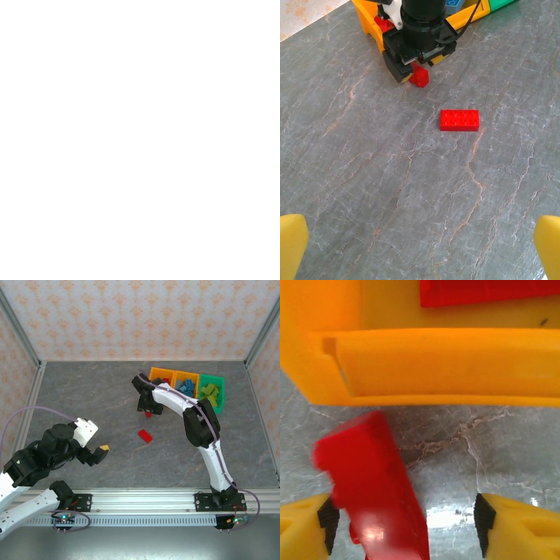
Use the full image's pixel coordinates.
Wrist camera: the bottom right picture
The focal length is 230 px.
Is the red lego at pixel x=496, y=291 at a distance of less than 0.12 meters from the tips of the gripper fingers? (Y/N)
Y.
